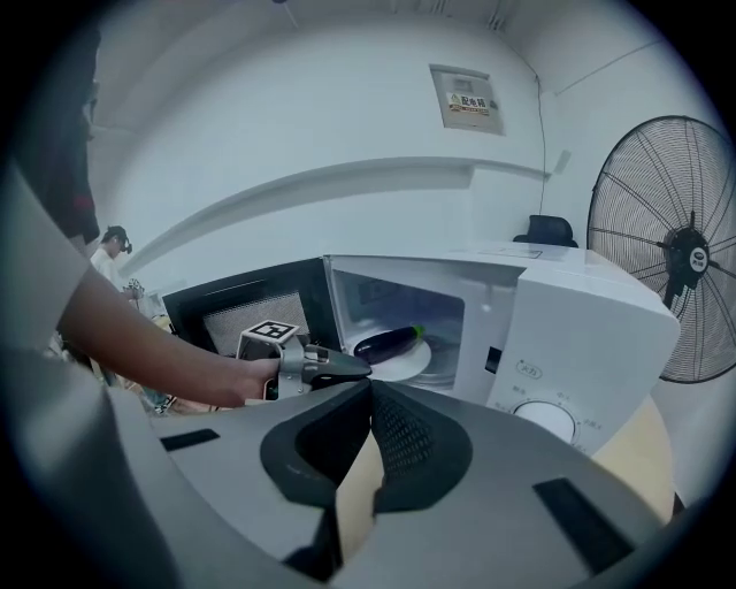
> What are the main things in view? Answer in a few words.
Microwave, eggplant, plate, fan, grippers, people, chair
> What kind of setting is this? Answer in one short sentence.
It is an indoor room with plain white walls.
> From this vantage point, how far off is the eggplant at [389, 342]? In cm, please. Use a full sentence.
As far as I can tell, the eggplant at [389, 342] is 30.7 centimeters from the camera.
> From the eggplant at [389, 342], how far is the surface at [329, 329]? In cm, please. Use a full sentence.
The straight-line distance between the eggplant at [389, 342] and the surface at [329, 329] is 16.1 centimeters.
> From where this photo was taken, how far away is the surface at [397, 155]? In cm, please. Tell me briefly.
The camera depth at the surface at [397, 155] is 82.5 centimeters.
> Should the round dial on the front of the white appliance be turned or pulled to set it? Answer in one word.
Turned
